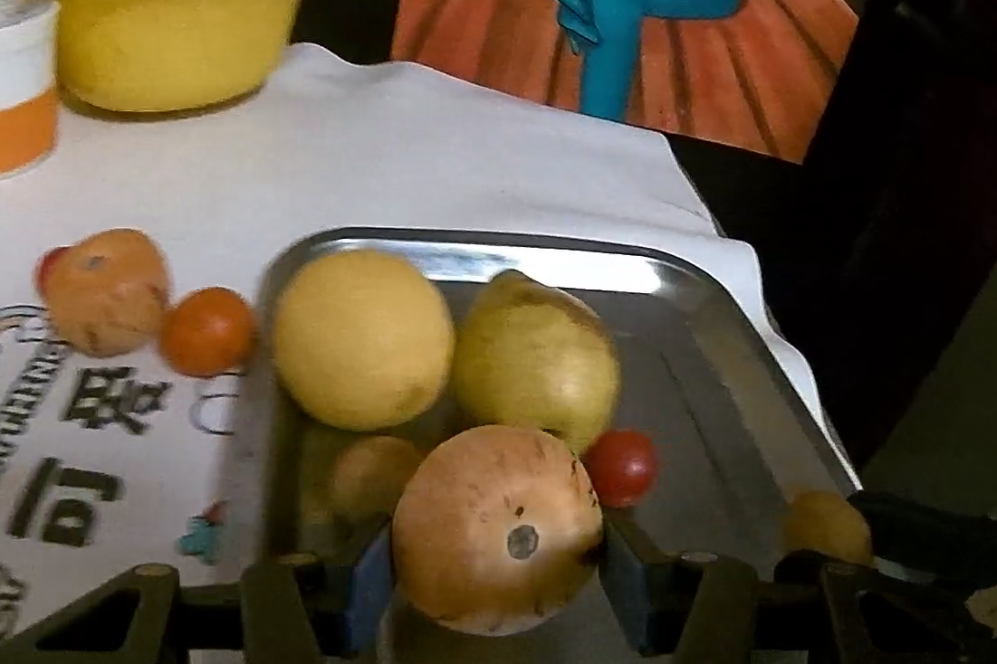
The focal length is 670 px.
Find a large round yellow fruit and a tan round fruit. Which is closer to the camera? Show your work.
Large round yellow fruit: at (363, 337), depth ≈ 18.8 cm
Tan round fruit: at (499, 516), depth ≈ 13.7 cm
Compare the depths: 13.7 < 18.8
Closer to the camera: tan round fruit
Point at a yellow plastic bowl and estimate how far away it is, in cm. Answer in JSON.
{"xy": [137, 47], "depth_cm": 32.2}
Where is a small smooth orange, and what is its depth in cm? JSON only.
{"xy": [207, 337], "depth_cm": 20.7}
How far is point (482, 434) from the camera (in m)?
0.15
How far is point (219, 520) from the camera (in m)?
0.16
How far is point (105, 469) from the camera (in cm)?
17.9
